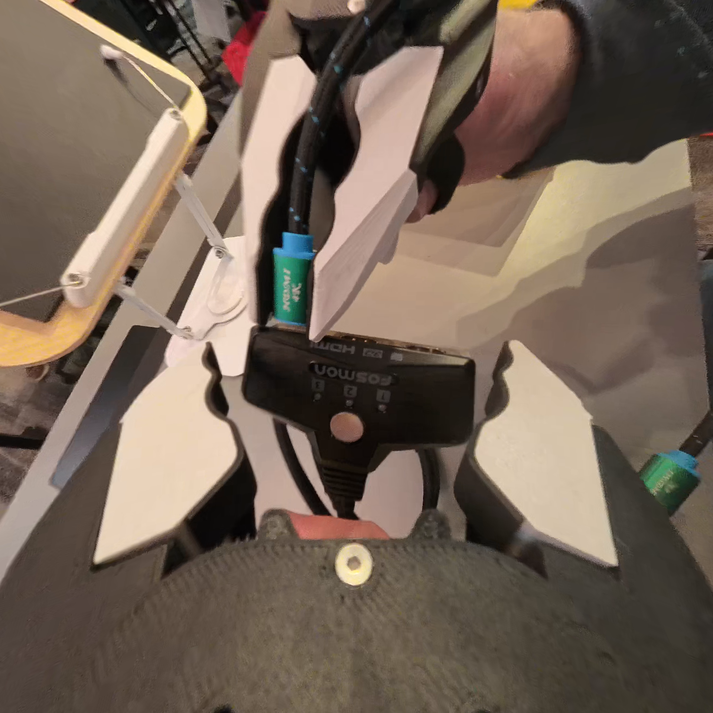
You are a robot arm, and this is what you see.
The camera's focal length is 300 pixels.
(1) Need depth of pixel (210,248) from the camera.
a) 0.503 metres b) 0.252 metres
Solution: a
(2) Let me know the depth of pixel (346,644).
a) 0.041 metres b) 0.028 metres
Solution: a
(3) Say whether pixel (327,472) sits closer to the lens than pixel (259,242) does.
a) No b) Yes
Solution: a
(4) depth from camera for pixel (373,103)
a) 0.181 metres b) 0.101 metres c) 0.056 metres d) 0.031 metres
Solution: b
(5) For pixel (173,84) and pixel (645,336), whose distance to the camera is larger?
a) pixel (173,84) b) pixel (645,336)
Solution: a
